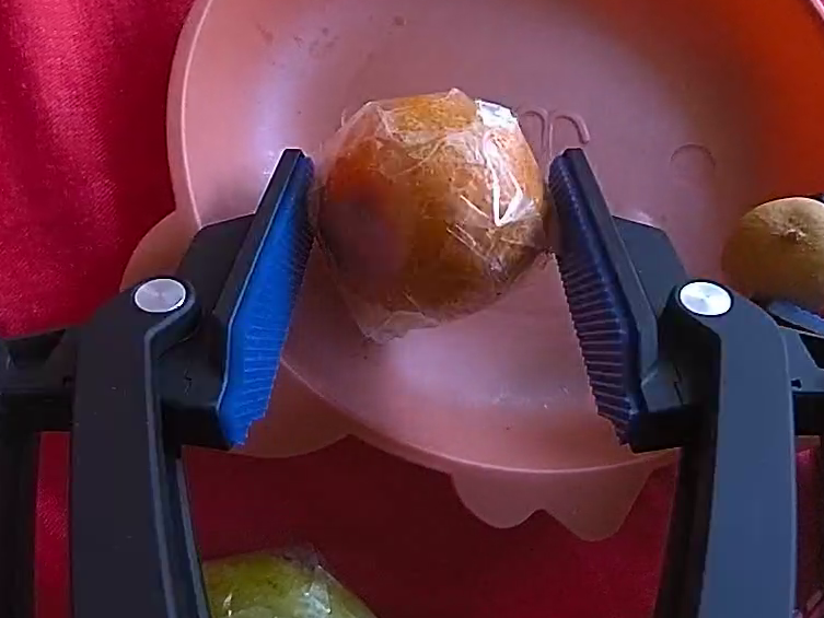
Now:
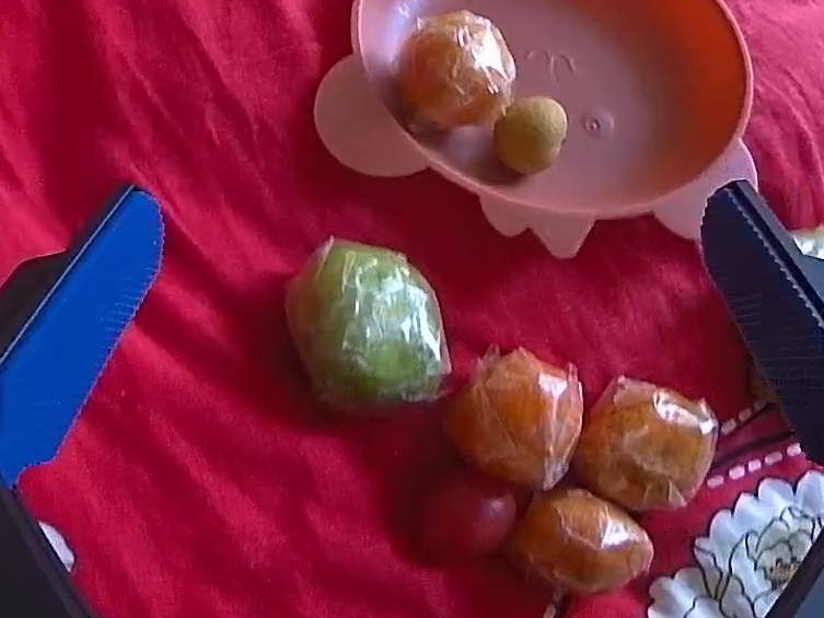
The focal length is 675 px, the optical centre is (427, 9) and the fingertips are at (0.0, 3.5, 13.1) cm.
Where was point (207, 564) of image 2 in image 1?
out of view
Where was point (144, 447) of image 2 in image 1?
out of view
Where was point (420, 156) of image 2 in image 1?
[335, 415]
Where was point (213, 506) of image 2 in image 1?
out of view
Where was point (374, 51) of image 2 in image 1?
[223, 179]
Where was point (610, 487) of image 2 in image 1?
out of view
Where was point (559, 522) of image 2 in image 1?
out of view
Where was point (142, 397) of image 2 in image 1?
out of view
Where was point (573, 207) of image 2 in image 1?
[617, 457]
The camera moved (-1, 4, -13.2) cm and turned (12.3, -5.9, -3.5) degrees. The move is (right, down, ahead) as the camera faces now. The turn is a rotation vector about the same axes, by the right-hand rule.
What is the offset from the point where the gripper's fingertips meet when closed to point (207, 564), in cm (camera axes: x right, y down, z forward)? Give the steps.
Match in image 1: out of view, so can't triangulate
Depth by eye ≈ 12.9 cm
Right of the camera ≈ -6.0 cm
Down from the camera ≈ 15.1 cm
From the fingertips = (right, down, depth) − fingertips = (-6.0, 15.1, 12.9) − (0.0, 3.5, 13.1) = (-6.0, 11.6, -0.2) cm
Between the fingers? no
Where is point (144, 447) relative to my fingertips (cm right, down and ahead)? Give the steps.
Match in image 1: out of view, so can't triangulate
Depth by eye ≈ 14.7 cm
Right of the camera ≈ -7.9 cm
Down from the camera ≈ 12.3 cm
From the fingertips = (right, down, depth) − fingertips = (-7.9, 12.3, 14.7) − (0.0, 3.5, 13.1) = (-7.9, 8.8, 1.6) cm
Between the fingers? no
